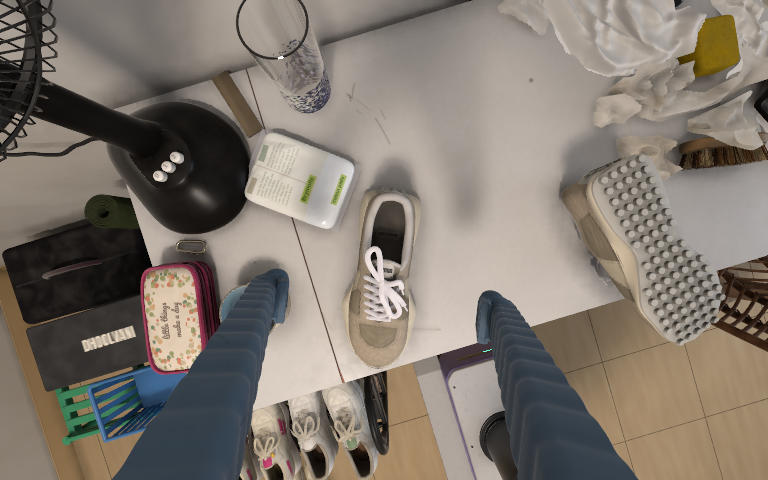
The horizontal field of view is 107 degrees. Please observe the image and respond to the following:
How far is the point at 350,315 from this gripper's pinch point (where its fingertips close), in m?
0.14

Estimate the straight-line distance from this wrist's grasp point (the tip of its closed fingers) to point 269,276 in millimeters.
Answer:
114

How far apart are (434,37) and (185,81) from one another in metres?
0.41

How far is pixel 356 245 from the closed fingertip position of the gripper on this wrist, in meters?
0.19

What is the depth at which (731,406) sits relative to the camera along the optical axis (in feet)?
4.16

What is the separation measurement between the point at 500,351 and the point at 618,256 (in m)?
0.34

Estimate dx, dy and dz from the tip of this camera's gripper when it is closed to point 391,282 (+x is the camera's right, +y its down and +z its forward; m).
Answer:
(0.011, -0.010, 0.070)

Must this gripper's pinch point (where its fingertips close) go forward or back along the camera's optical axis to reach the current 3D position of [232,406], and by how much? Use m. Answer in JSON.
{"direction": "back", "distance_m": 0.212}

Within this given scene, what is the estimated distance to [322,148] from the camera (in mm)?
465

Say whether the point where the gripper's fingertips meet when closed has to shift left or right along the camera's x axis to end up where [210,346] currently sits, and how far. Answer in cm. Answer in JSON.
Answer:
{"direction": "left", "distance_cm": 7.1}

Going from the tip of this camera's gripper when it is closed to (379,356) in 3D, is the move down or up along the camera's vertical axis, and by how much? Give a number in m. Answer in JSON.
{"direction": "down", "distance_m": 0.107}

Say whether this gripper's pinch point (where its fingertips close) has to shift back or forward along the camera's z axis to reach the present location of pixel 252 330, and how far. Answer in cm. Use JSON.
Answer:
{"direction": "back", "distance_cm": 15.4}

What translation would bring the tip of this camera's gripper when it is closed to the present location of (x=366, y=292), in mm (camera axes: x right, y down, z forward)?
(-23, 7, 91)

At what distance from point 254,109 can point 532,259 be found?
51.6cm

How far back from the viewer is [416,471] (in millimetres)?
1269

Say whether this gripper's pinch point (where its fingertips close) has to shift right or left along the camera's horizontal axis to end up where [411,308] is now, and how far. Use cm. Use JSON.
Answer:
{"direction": "right", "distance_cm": 4.5}

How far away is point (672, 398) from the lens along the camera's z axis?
4.157 ft

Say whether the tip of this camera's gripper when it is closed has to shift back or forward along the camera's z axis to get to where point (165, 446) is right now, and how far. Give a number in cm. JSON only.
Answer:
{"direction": "back", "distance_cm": 23.0}

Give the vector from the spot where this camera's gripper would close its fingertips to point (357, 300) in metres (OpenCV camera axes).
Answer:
(-0.036, 0.021, 0.108)

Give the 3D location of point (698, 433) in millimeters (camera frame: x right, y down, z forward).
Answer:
(1402, 862, 1271)
